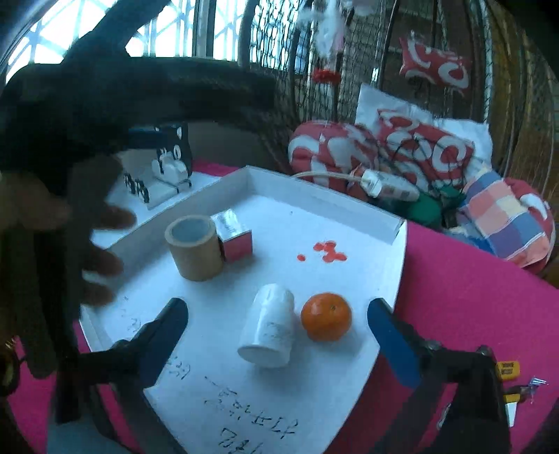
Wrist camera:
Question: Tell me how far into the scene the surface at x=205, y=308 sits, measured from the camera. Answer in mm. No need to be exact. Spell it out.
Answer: one hundred eighty-two millimetres

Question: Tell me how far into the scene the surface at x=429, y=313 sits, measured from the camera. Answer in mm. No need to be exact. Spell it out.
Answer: one hundred seventy-seven millimetres

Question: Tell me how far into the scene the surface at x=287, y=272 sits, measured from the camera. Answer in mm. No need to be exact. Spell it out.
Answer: two hundred twenty-one millimetres

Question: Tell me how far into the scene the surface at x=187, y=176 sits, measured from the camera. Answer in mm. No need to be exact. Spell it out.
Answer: three hundred fifty-one millimetres

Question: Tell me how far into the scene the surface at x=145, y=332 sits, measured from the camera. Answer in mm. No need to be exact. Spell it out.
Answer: seventy-two millimetres

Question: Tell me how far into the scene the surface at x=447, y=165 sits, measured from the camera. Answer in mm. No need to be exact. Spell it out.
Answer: five hundred eleven millimetres

